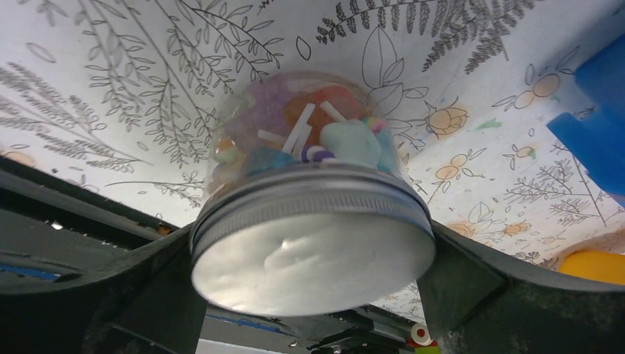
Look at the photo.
Input: depth of the lid seen at (313, 241)
In centimetres, please.
Output: 9.0 centimeters
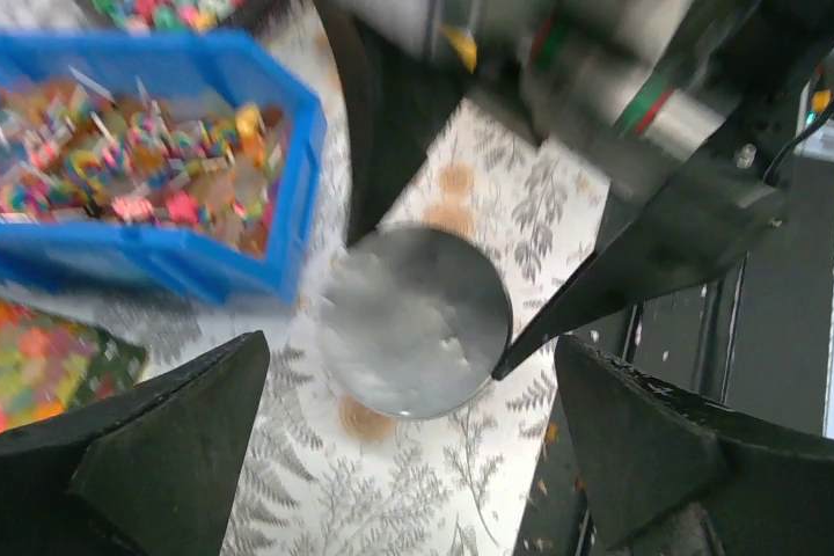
Input: depth of the blue bin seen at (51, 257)
In centimetres, please.
Output: 31.6 centimeters
